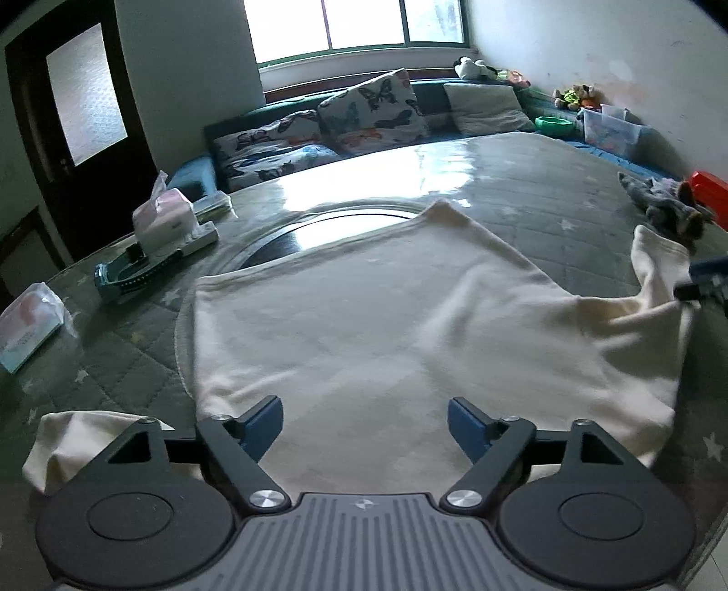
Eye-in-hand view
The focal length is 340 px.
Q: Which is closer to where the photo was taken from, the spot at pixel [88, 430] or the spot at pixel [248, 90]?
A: spot at pixel [88, 430]
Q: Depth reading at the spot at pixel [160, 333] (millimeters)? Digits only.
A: 275
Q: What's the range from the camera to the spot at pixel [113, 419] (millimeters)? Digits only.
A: 193
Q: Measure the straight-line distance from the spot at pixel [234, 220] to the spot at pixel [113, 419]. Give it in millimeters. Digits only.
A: 327
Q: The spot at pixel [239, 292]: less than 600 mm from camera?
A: yes
